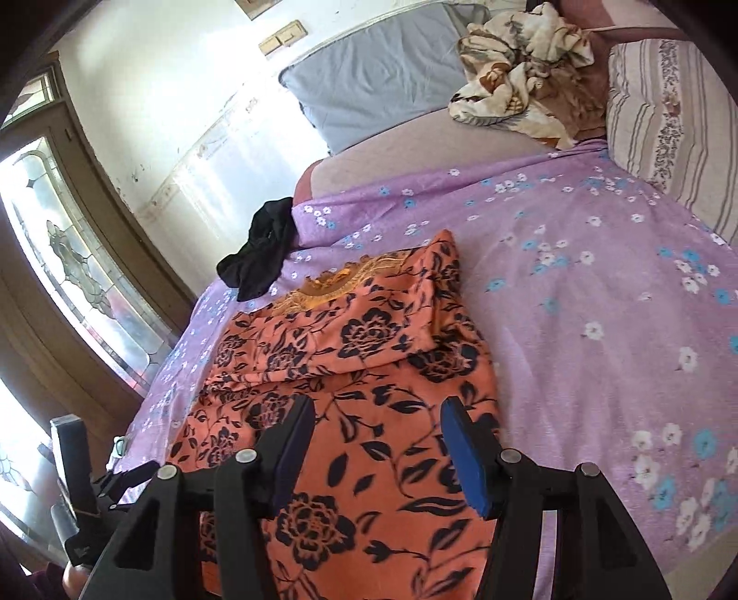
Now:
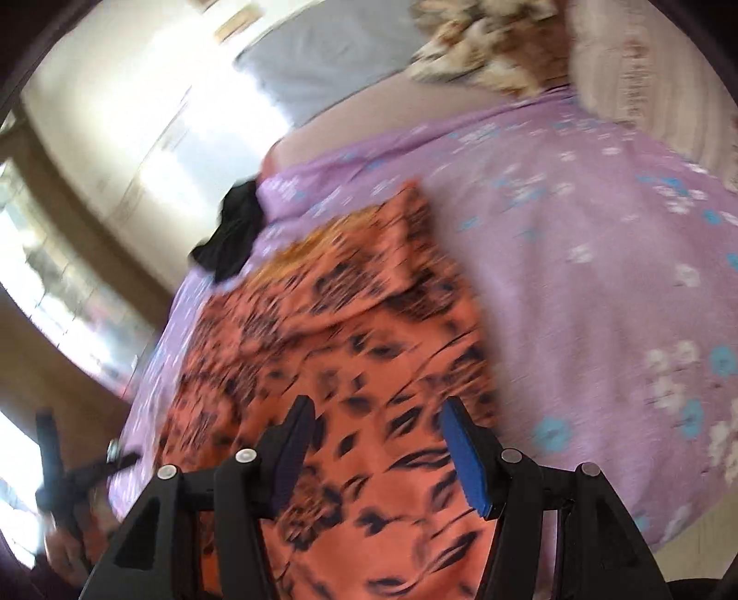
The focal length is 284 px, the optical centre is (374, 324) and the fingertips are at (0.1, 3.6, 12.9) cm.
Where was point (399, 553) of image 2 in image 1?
[400, 580]
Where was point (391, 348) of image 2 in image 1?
[411, 403]
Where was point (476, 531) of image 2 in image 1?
[470, 567]
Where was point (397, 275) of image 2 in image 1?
[425, 332]
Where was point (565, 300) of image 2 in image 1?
[574, 376]
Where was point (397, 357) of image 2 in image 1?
[416, 412]
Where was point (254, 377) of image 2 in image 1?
[280, 408]
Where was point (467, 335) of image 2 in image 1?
[483, 402]
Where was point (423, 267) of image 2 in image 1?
[450, 327]
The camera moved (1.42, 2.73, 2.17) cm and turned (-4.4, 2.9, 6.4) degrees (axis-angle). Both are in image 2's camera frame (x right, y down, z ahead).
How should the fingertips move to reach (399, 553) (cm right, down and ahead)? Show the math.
Match in image 1: (400, 580)
Lens distortion: too large to triangulate
Estimated depth: about 12.5 cm
Right of the camera: about 1.5 cm
Down from the camera: about 13.4 cm
Offset = (right, down, depth) - fingertips = (1.5, 13.4, 12.5) - (0.1, 3.6, 12.9) = (1.4, 9.8, -0.4) cm
Would the fingertips close on that exact spot? no
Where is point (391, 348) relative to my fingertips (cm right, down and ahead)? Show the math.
Match in image 1: (411, 403)
Lens distortion: too large to triangulate
Estimated depth: about 21.7 cm
Right of the camera = (x - centre x) * depth / focal length = (391 - 374) * 21.7 / 284 = 1.3 cm
Down from the camera = (y - centre y) * depth / focal length = (348 - 324) * 21.7 / 284 = 1.8 cm
Offset = (right, down, depth) - fingertips = (1.3, 1.8, 21.7) - (0.1, 3.6, 12.9) = (1.2, -1.8, 8.8) cm
Would the fingertips close on that exact spot? no
